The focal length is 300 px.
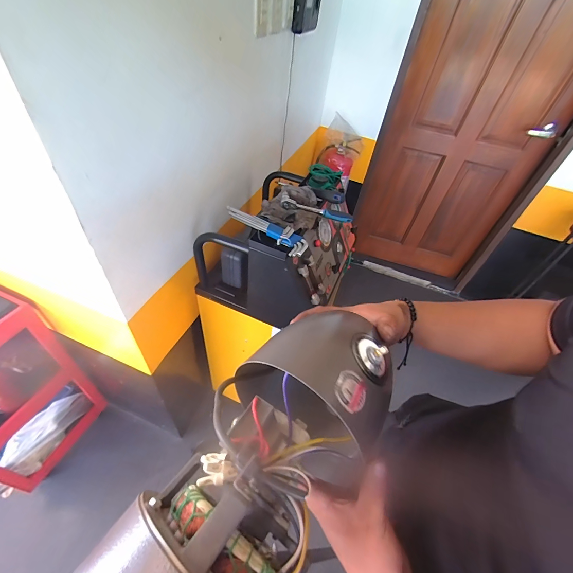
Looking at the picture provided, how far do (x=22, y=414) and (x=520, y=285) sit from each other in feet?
7.643

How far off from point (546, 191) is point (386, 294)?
0.987 metres

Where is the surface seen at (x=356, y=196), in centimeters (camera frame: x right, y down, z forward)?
(42.3, -54.4, 177.9)

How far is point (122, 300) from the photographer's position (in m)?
0.611

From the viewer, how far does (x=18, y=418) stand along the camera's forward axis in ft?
2.896

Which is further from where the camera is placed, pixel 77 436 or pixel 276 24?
pixel 77 436

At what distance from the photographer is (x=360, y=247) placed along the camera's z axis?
2012mm

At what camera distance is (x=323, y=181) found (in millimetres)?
837

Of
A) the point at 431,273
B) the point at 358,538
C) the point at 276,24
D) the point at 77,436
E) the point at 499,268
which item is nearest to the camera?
the point at 358,538

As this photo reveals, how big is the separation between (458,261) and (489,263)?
222 mm

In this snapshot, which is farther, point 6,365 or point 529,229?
point 529,229

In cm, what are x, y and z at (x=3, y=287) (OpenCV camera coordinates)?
(-76.1, 0.3, 79.3)

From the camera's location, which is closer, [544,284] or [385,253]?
[544,284]

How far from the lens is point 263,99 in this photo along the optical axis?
919 mm

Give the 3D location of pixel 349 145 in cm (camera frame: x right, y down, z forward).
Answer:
(31.7, -70.8, 148.5)

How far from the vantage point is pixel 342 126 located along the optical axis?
4.844ft

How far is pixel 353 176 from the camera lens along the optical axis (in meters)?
1.652

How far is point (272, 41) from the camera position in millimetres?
797

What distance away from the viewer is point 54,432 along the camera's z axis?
1.063m

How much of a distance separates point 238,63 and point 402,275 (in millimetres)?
1606

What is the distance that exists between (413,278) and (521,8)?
134.3 centimetres

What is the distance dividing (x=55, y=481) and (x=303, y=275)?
127.1 cm

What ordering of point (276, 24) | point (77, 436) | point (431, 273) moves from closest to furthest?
1. point (276, 24)
2. point (77, 436)
3. point (431, 273)
